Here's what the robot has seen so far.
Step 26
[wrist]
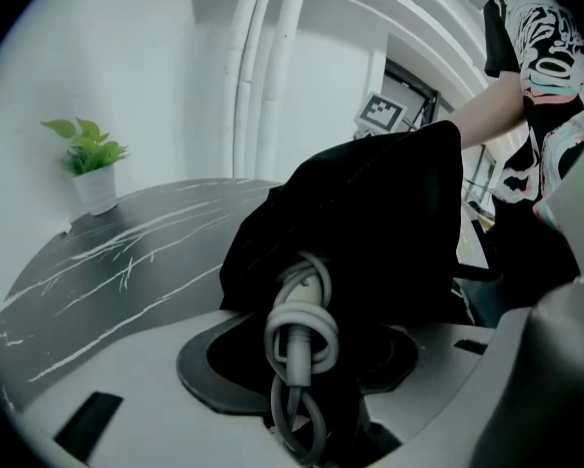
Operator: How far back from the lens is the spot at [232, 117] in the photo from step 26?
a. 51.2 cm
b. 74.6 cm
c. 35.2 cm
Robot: a. 51.2 cm
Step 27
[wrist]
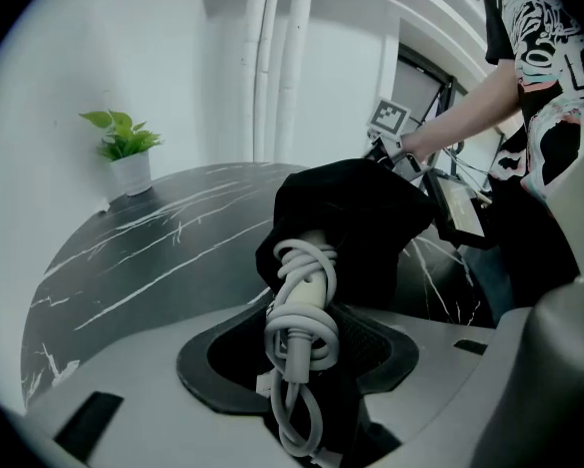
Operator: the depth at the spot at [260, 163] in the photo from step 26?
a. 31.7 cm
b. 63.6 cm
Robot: b. 63.6 cm
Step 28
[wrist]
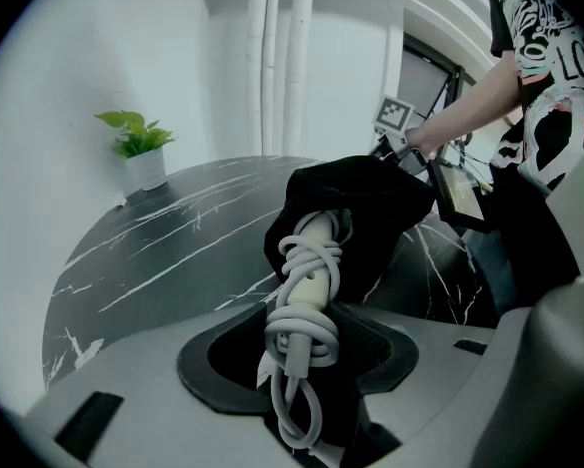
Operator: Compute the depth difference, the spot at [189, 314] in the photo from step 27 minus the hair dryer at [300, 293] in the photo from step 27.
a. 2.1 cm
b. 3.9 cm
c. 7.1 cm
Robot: a. 2.1 cm
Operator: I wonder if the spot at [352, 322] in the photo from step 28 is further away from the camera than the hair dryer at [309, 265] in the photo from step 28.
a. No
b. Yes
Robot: a. No
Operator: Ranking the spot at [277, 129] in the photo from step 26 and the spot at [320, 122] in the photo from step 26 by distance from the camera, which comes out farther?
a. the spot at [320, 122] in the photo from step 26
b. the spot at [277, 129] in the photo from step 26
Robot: a. the spot at [320, 122] in the photo from step 26
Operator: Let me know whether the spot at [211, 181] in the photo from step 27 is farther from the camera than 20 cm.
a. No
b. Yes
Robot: b. Yes
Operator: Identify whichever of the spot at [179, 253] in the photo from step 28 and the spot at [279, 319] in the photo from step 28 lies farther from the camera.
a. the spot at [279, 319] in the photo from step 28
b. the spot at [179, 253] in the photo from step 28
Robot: b. the spot at [179, 253] in the photo from step 28
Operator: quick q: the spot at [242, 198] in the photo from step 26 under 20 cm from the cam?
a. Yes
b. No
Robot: b. No
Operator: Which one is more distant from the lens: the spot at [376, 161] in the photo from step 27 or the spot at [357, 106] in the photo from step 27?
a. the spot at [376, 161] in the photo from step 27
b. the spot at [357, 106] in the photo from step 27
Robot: b. the spot at [357, 106] in the photo from step 27
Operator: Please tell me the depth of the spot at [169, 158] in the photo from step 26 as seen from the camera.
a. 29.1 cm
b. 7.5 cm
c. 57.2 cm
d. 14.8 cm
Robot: c. 57.2 cm
